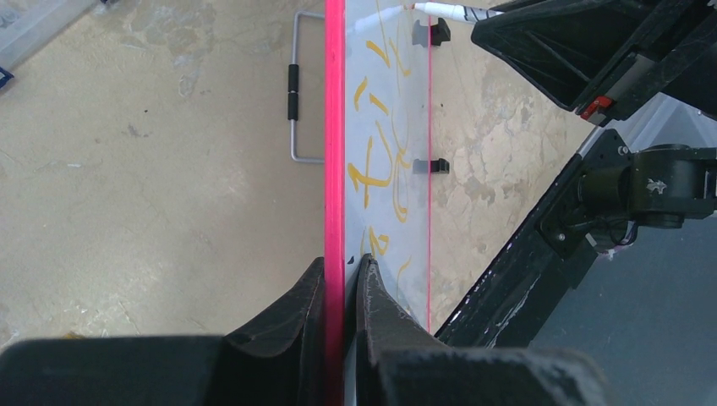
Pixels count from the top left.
The picture puts the spot at (505, 98) at a depth of 460 mm.
The spot at (663, 161) is at a depth of 379 mm.
Behind the spot at (120, 325), at a greater camera distance, sits the spot at (615, 178), by 123 mm.
In this image, the depth of the spot at (271, 252) is roughly 357 mm.
Taking the spot at (293, 373) as the reference, the spot at (217, 236) is farther away by 269 mm.
Taking depth into account, the spot at (615, 178) and the spot at (663, 161) are 59 mm apart.
